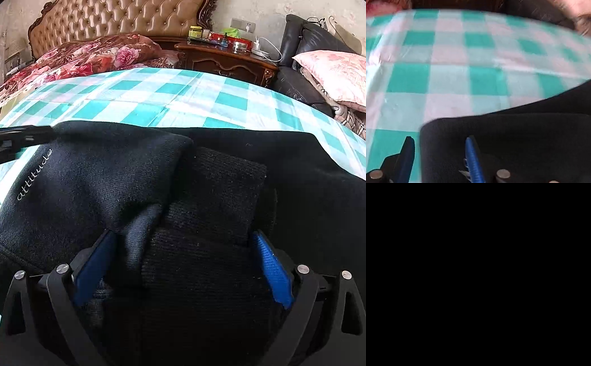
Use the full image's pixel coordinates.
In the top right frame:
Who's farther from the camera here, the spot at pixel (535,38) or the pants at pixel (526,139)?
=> spot at pixel (535,38)
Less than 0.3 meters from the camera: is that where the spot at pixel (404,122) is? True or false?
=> True
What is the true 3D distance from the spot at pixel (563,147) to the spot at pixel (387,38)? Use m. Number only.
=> 0.339
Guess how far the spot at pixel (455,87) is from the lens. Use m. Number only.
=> 0.236
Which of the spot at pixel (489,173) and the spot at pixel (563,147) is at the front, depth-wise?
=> spot at pixel (489,173)
